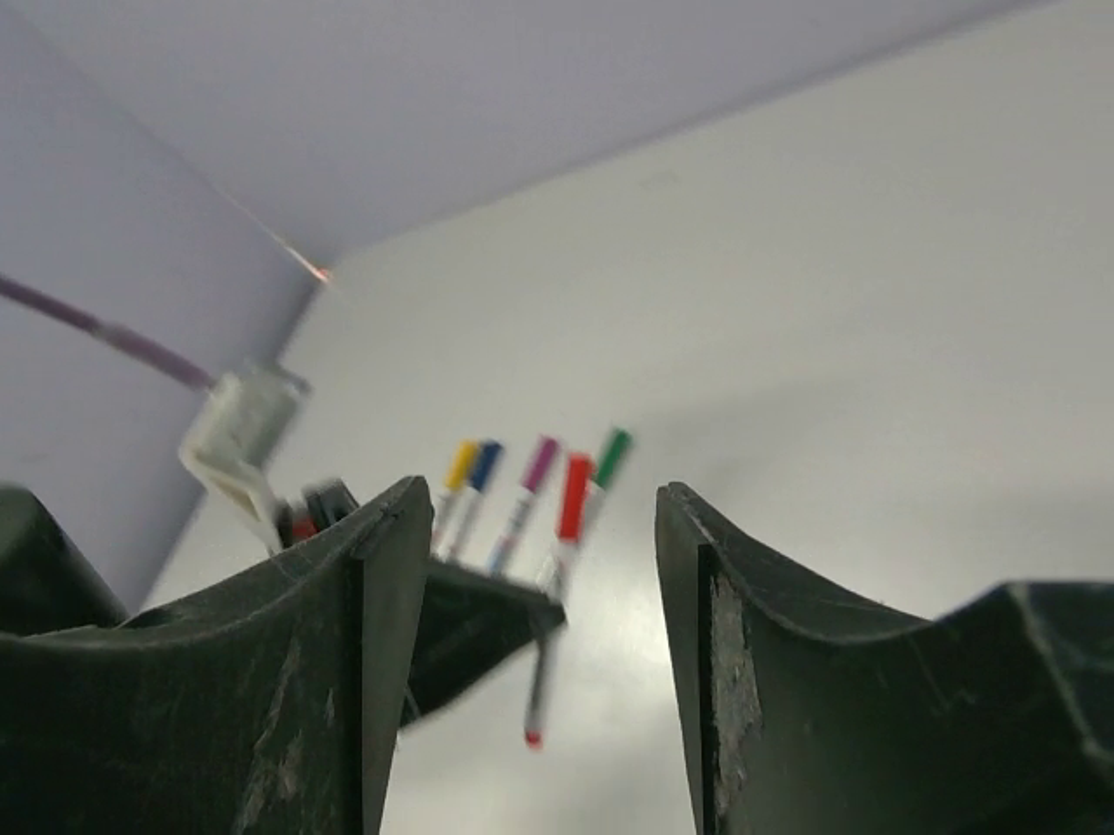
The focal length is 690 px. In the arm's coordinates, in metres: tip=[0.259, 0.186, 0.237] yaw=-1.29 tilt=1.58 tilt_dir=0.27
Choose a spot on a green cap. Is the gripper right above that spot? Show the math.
Green cap: pixel (620, 439)
Spot straight below the gripper: (845, 737)
Gap right in the image: about -0.098 m
Gap up in the image: about 0.202 m
Image right, in the arm's axes = (cos(yaw), sin(yaw)) = (cos(-1.29), sin(-1.29)) = (0.277, -0.961)
Image up, in the arm's axes = (-sin(yaw), cos(yaw)) = (0.961, 0.277)
Move = gap right * image right + gap up * image up = -0.098 * (0.277, -0.961) + 0.202 * (0.961, 0.277) = (0.167, 0.150) m
Target = tip + move = (0.259, 0.186) + (0.167, 0.150) = (0.426, 0.336) m
Length of the move = sqrt(0.167^2 + 0.150^2) = 0.224 m
Lined up (within 0.02 m)? 0.224 >= 0.02, so no
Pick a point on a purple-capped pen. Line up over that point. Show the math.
Purple-capped pen: pixel (543, 460)
Spot straight below the gripper: (845, 737)
Gap right in the image: about -0.159 m
Gap up in the image: about 0.206 m
Image right, in the arm's axes = (cos(yaw), sin(yaw)) = (cos(-1.29), sin(-1.29)) = (0.277, -0.961)
Image up, in the arm's axes = (-sin(yaw), cos(yaw)) = (0.961, 0.277)
Move = gap right * image right + gap up * image up = -0.159 * (0.277, -0.961) + 0.206 * (0.961, 0.277) = (0.154, 0.210) m
Target = tip + move = (0.259, 0.186) + (0.154, 0.210) = (0.413, 0.396) m
Length of the move = sqrt(0.154^2 + 0.210^2) = 0.260 m
Lined up to begin with (within 0.02 m)? 0.260 >= 0.02, so no
